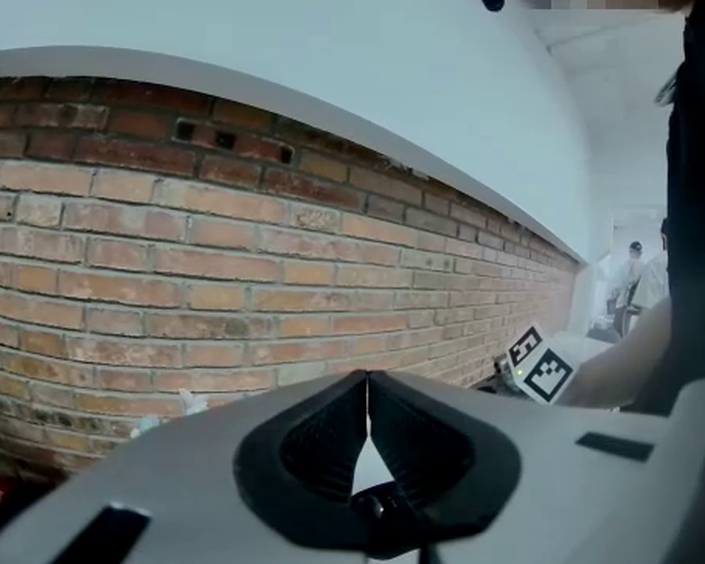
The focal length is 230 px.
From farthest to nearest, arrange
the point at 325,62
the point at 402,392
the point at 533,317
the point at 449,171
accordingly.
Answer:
the point at 533,317 → the point at 449,171 → the point at 325,62 → the point at 402,392

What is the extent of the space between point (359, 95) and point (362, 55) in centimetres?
9.2

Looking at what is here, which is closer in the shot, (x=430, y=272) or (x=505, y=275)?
(x=430, y=272)

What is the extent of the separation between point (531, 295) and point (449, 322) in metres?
0.851

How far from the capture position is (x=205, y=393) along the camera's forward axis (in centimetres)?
41.9

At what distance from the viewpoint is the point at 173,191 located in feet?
1.089

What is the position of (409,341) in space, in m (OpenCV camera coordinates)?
(0.168, 0.178, 0.684)

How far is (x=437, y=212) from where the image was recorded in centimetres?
65.8

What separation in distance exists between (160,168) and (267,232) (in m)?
0.229

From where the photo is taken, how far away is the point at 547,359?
22.4 cm

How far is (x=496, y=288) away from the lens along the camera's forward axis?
3.034 feet

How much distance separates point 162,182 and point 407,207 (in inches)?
21.88

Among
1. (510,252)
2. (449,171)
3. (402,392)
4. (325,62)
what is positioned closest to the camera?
(402,392)

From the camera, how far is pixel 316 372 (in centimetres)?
54.0

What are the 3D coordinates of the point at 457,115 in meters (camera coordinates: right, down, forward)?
(0.253, -0.395, 0.450)

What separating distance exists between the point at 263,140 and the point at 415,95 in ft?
1.055

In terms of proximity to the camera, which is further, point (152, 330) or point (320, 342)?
point (320, 342)

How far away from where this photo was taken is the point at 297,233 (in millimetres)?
463

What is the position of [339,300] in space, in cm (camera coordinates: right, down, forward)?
(-3.0, 4.3, 53.9)

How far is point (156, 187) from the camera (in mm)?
315

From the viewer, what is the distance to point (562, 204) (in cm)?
100.9

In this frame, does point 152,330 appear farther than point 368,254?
No

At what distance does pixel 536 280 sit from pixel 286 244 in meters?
1.469
